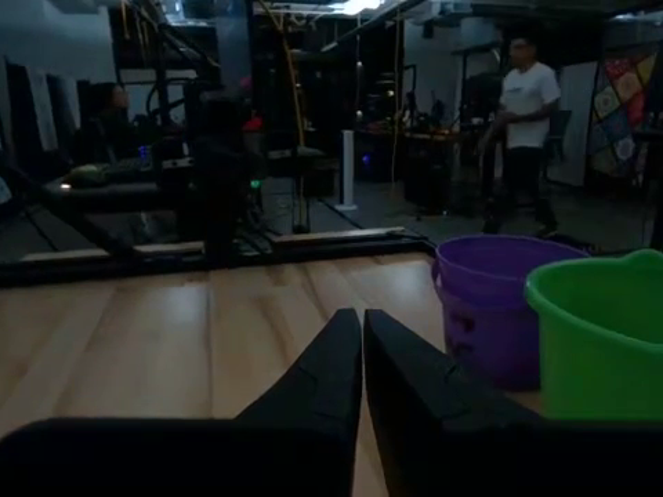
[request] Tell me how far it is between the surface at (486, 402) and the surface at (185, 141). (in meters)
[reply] 0.567 m.
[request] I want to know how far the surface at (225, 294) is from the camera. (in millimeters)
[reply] 645 mm.
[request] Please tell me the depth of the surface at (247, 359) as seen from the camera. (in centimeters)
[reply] 47.0 cm.
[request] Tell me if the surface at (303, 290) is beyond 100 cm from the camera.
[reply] No.
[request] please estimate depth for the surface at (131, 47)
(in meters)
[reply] 4.651 m.
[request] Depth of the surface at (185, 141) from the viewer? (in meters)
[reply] 0.567 m.
